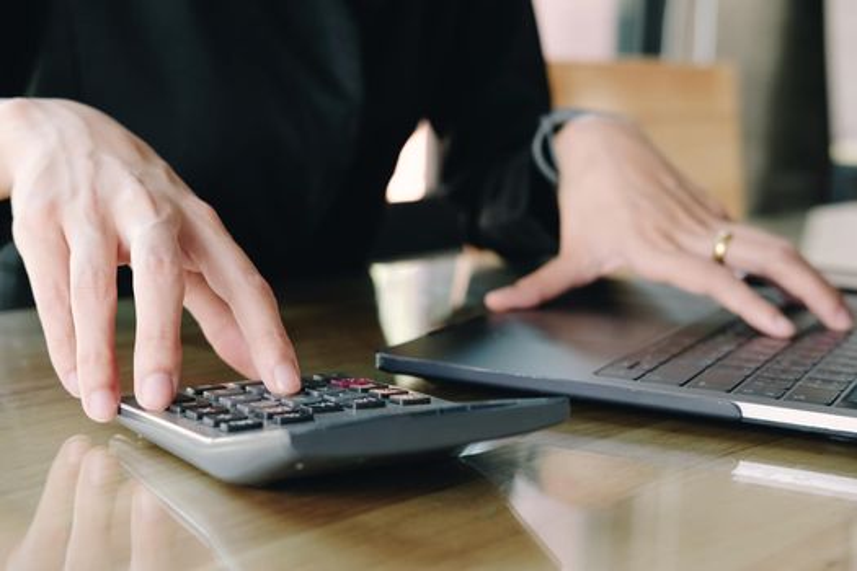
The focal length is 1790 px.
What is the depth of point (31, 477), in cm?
68.9
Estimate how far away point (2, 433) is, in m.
0.75
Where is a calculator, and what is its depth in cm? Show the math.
Pixel: (324, 426)
Endpoints: (121, 423), (565, 416)
Span in pixels = √((565 − 121)² + (423 − 416)²) = 444 px
Real span ≈ 16.5 cm
Depth = focal length × real span / span in pixels = 1790 × 16.5 / 444 = 66.5 cm
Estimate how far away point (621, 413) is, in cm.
79.3
